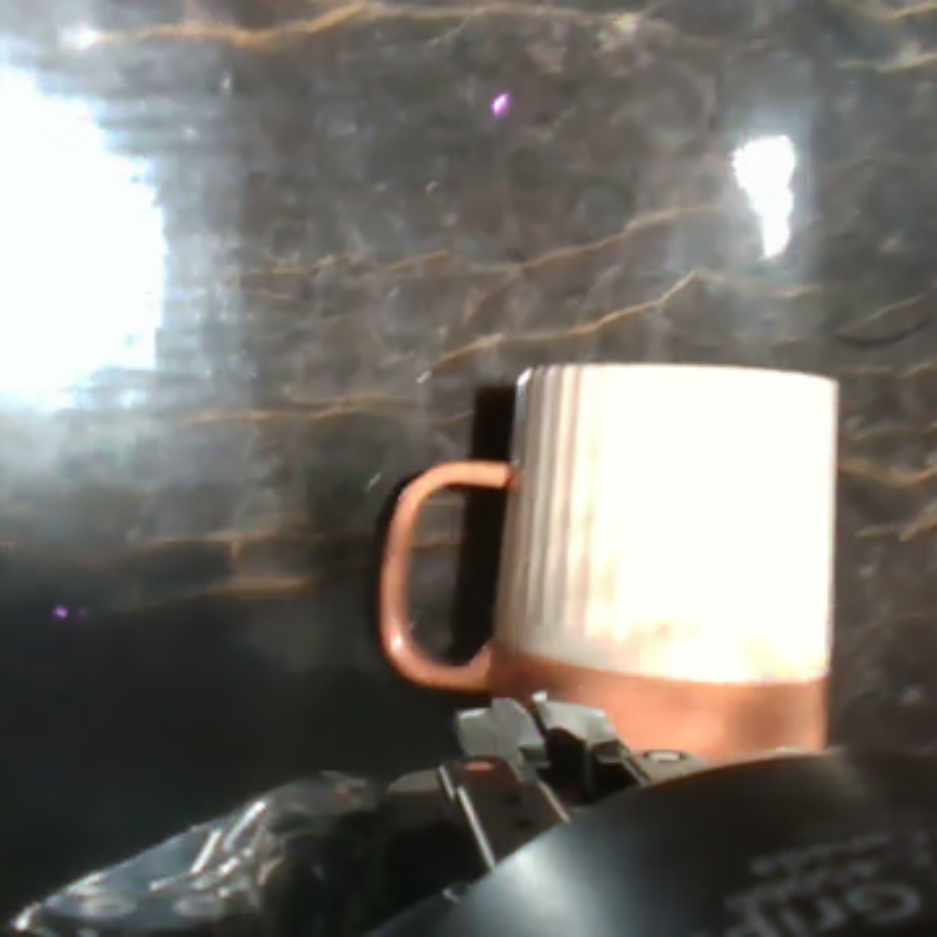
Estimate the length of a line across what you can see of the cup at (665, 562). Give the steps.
Physical size ≈ 11.2 cm
Opposite edges: (387, 556), (832, 566)
Size in the image = √((832 − 387)² + (566 − 556)²) = 445 px
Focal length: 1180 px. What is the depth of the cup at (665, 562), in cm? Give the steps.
Distance = focal length × physical size ÷ size in the image = 1180 × 11.2 ÷ 445 = 29.7 cm
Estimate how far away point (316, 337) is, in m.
0.321
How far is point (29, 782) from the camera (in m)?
0.308
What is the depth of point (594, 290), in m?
0.344
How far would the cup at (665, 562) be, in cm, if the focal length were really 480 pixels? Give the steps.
Distance = focal length × physical size ÷ size in the image = 480 × 11.2 ÷ 445 = 12.1 cm
